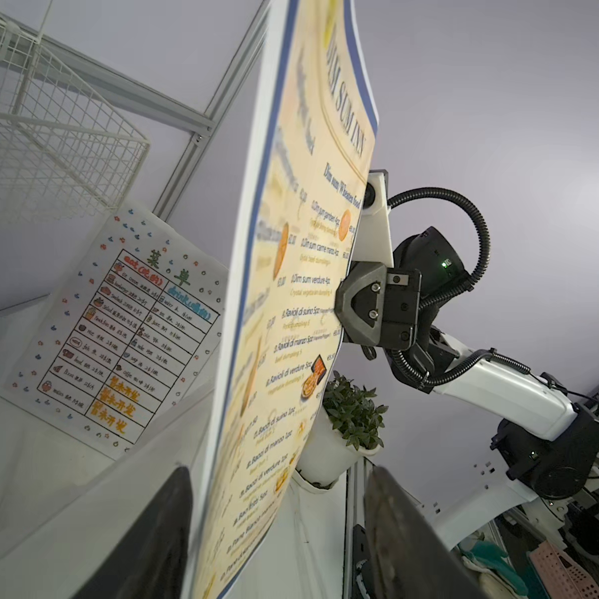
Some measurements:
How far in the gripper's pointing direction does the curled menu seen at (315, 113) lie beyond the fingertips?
Roughly 0.066 m.
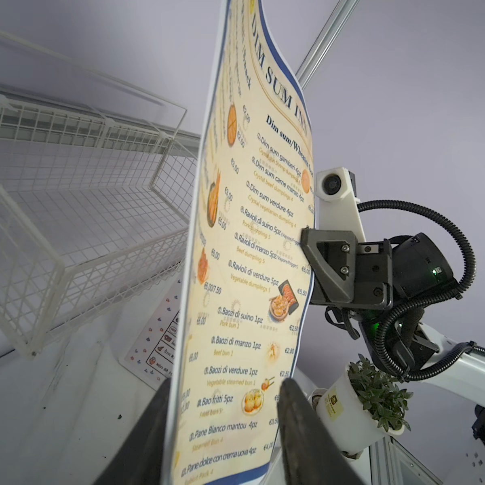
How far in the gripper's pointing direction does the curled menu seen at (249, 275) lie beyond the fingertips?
Roughly 0.086 m.
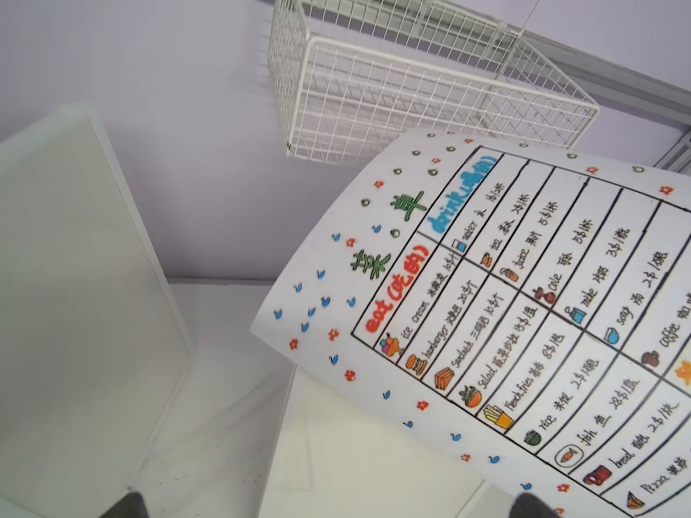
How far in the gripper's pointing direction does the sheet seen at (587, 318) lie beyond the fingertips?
Roughly 0.096 m.
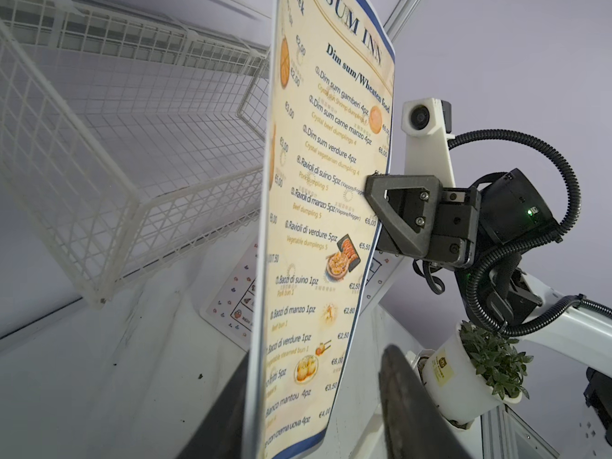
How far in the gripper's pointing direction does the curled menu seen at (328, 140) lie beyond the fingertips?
Roughly 0.123 m.
